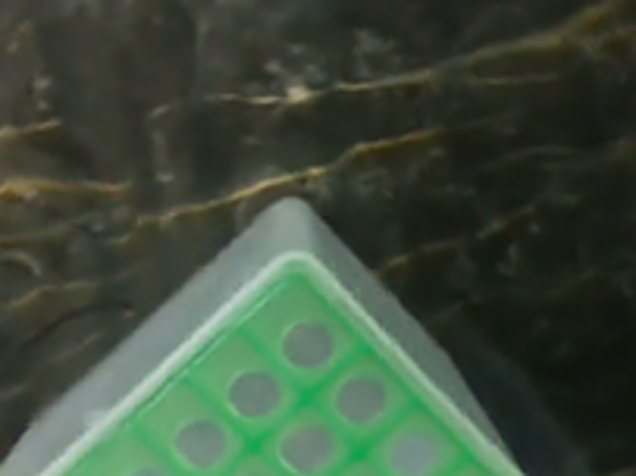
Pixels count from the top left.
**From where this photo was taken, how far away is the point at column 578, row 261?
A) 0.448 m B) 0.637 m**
A

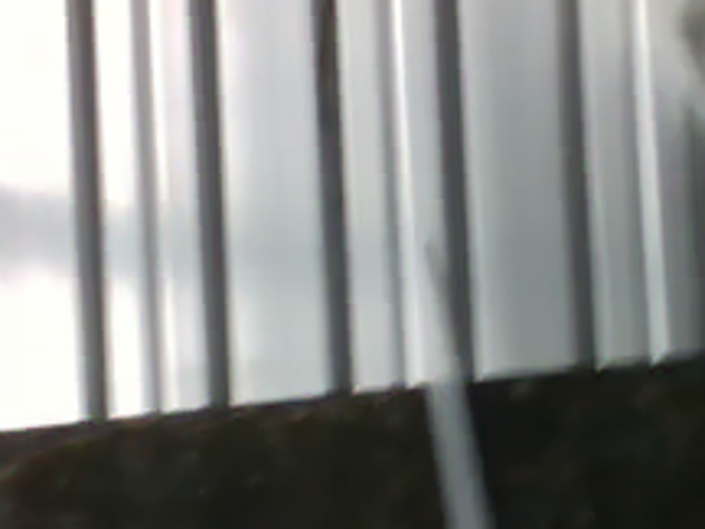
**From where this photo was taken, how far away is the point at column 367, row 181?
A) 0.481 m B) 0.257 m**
A

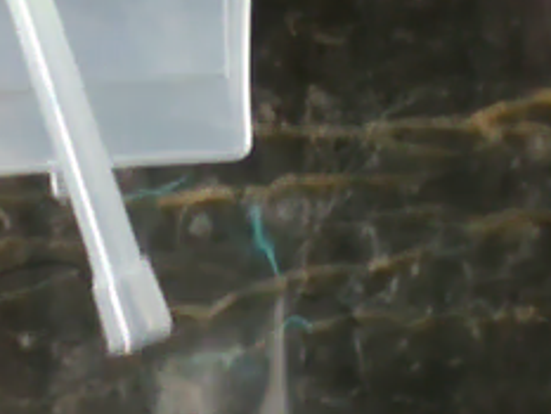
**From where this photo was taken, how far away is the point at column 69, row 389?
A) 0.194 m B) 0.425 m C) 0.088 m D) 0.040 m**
B

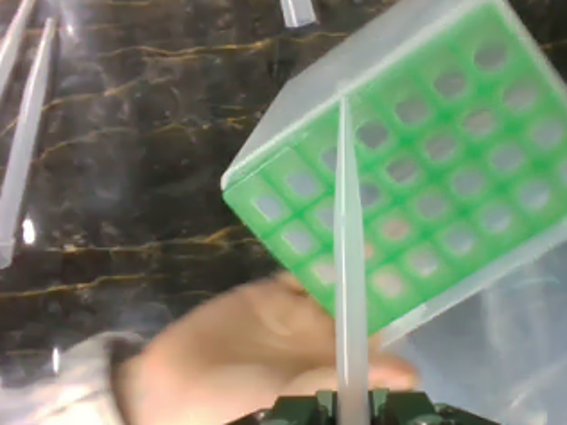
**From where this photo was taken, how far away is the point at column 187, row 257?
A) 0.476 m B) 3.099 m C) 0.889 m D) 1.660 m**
A

